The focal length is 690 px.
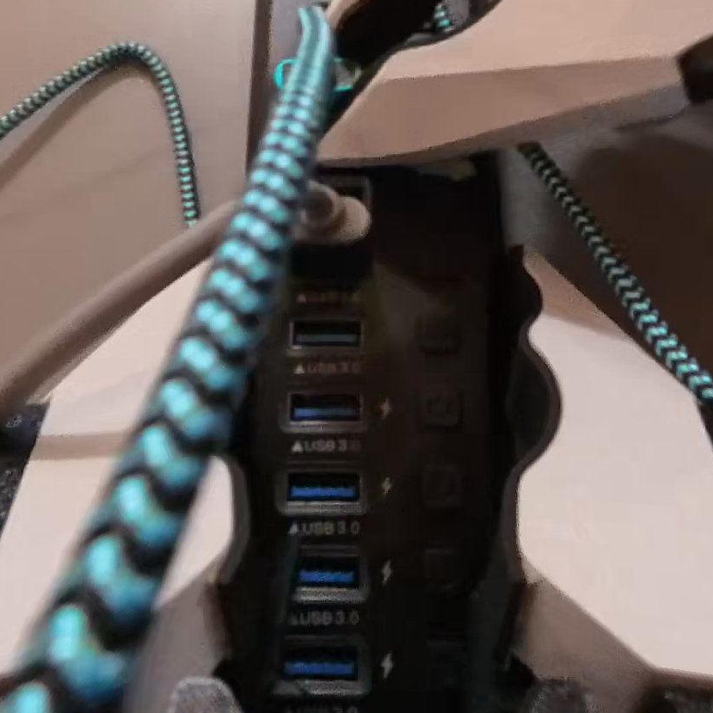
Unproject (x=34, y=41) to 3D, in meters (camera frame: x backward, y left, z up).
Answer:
(-0.170, 0.079, 0.078)

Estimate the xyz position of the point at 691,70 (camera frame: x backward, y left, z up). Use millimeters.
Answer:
(-85, -43, 36)

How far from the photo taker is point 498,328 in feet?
0.42

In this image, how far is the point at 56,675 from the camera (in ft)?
0.21

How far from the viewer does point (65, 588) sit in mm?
70

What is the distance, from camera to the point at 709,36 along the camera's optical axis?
0.08 metres

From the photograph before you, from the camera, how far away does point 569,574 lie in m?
0.07

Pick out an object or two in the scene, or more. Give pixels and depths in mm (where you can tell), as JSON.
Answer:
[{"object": "grey coiled cable", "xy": [336, 212]}, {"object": "black USB hub", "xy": [442, 478], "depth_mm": 118}, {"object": "teal braided cable", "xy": [175, 433]}]

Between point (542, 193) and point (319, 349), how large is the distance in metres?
0.07

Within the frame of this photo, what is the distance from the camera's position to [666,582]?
70 millimetres

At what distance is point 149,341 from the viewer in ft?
0.34

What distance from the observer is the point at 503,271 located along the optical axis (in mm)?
130
